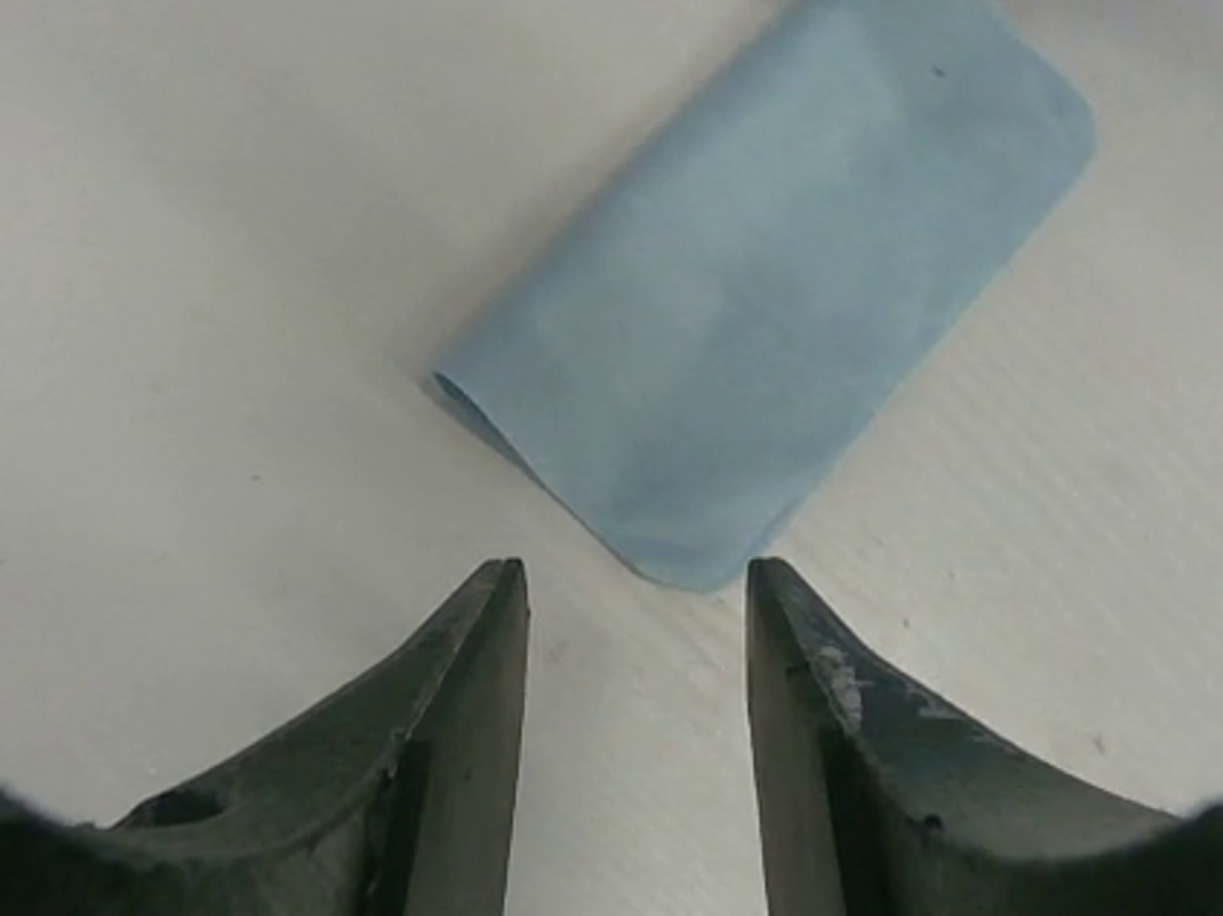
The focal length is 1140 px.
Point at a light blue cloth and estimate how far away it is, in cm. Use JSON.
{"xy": [778, 259], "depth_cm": 21.7}
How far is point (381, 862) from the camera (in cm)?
6.9
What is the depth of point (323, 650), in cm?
18.8
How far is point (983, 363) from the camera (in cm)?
22.2
